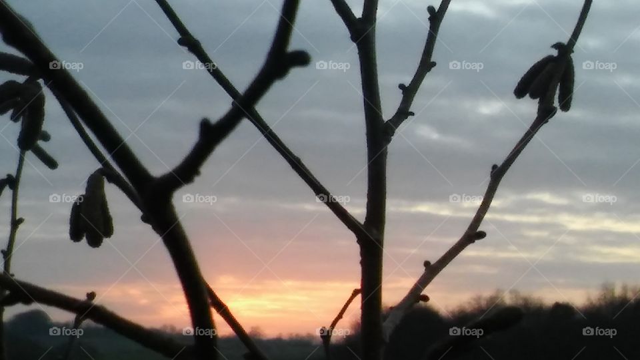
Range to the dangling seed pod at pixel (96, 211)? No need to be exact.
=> ~36 cm.
